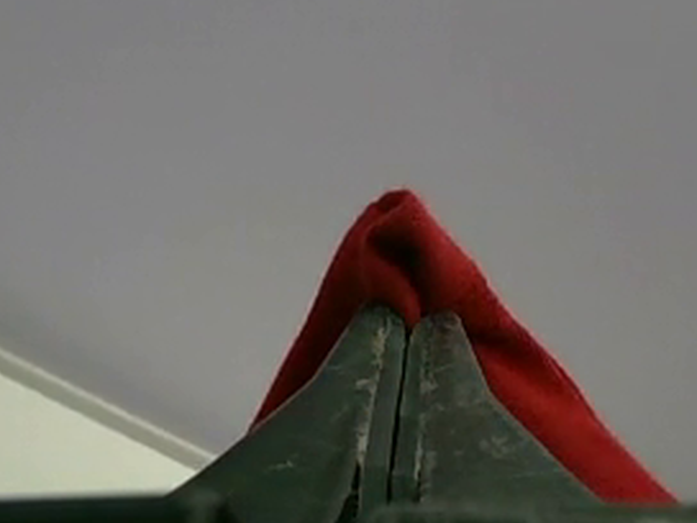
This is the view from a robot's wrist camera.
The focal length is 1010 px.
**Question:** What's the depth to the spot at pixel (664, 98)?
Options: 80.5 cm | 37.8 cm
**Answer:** 80.5 cm

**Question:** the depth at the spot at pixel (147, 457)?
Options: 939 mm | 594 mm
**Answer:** 939 mm

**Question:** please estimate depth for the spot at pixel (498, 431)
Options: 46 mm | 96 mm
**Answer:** 96 mm

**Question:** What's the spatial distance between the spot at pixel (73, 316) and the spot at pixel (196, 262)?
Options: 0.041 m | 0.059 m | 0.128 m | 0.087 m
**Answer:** 0.128 m

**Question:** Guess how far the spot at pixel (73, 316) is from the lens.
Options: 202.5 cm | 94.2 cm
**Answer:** 94.2 cm

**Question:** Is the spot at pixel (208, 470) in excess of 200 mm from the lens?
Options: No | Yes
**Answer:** No

